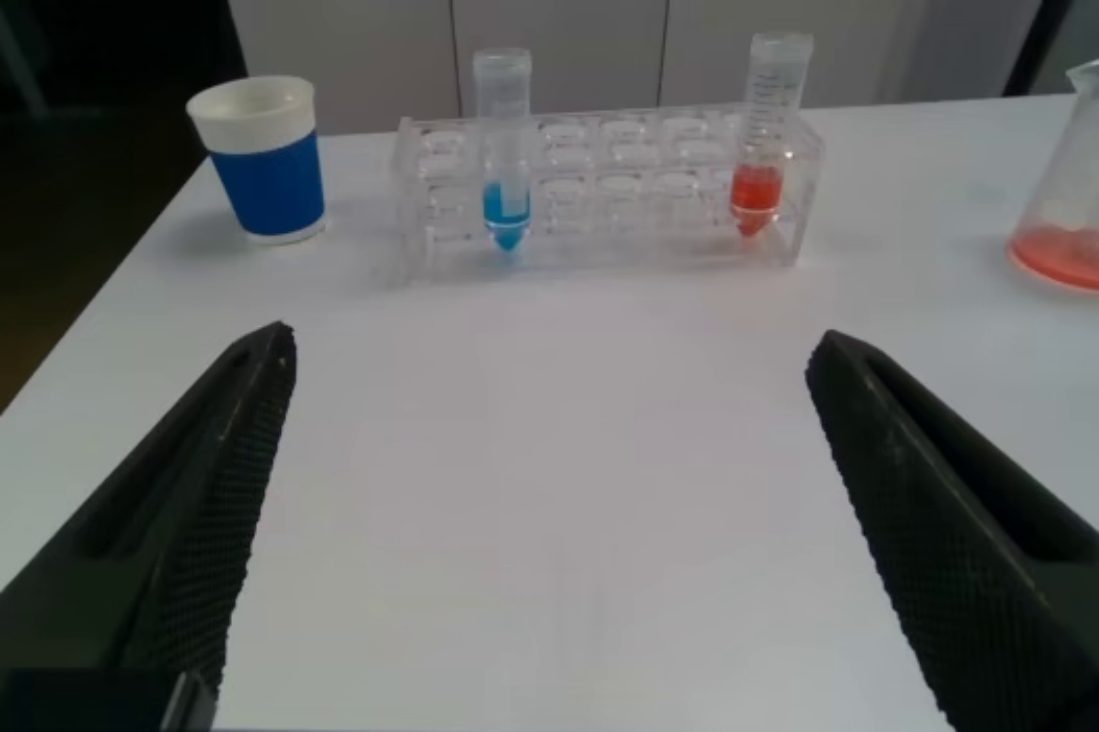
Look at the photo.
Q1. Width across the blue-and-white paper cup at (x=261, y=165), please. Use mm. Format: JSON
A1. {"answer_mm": 63}

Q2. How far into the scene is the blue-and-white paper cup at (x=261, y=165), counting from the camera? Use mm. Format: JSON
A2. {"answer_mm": 419}

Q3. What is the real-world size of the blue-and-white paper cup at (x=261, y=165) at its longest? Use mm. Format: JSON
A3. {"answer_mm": 109}

